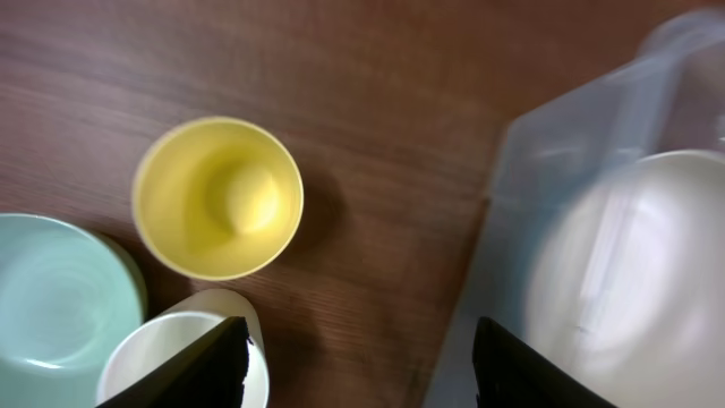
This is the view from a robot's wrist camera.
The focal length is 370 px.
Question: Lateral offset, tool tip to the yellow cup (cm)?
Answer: Left 9.7 cm

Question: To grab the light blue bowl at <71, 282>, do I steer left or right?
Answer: Left

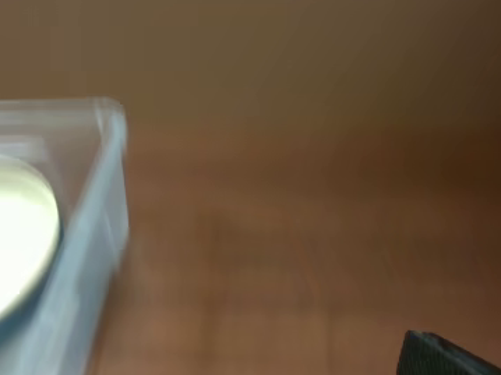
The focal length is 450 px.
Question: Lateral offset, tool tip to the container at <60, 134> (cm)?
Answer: Left 13.7 cm

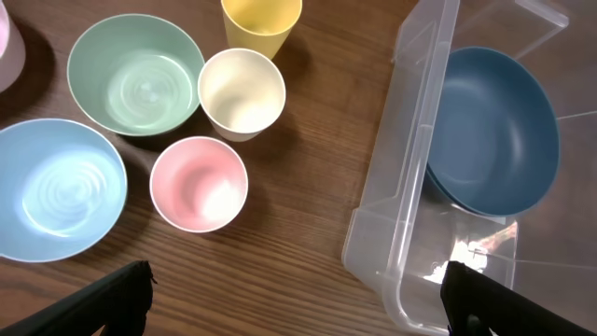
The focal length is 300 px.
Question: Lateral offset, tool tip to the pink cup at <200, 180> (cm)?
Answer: Left 10.3 cm

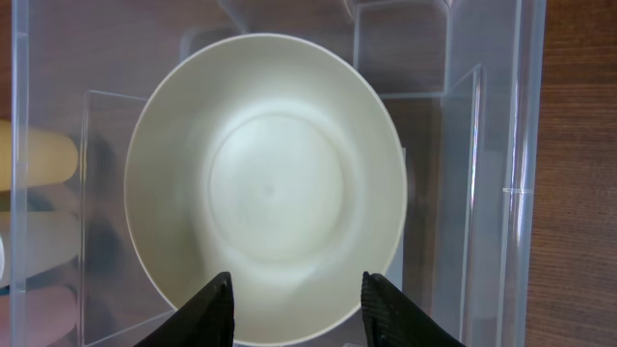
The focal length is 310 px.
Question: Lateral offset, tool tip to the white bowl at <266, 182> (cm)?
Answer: Left 3.2 cm

